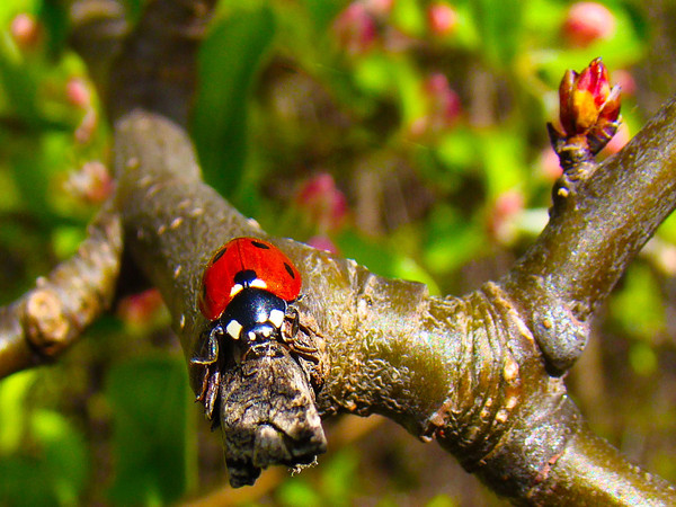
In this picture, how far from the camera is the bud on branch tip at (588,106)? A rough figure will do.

Roughly 6 centimetres from the viewpoint.

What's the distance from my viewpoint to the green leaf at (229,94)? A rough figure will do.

I'd estimate 9 centimetres.

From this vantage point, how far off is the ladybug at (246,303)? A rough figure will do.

Roughly 6 centimetres.

